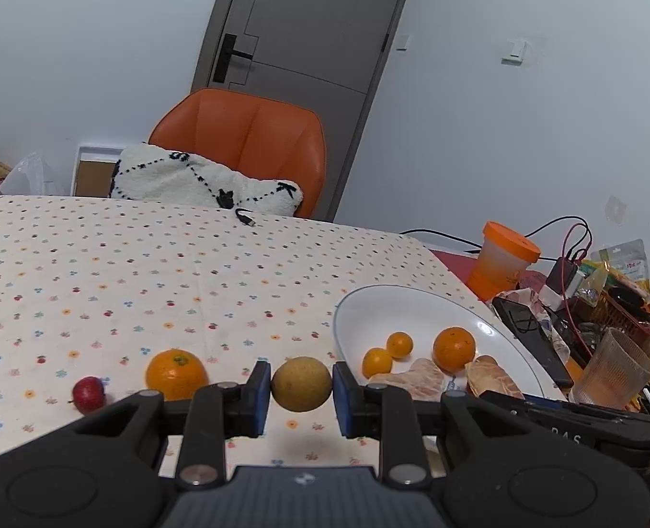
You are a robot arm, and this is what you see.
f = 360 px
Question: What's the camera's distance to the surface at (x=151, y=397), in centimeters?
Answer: 8.8 cm.

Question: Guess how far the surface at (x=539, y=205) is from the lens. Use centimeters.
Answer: 89.6 cm.

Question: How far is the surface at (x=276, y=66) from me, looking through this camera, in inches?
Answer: 58.2 in.

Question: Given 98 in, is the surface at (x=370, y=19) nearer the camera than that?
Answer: Yes.

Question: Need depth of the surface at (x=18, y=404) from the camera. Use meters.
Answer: 0.146 m.

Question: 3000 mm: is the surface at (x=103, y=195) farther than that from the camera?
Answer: No.

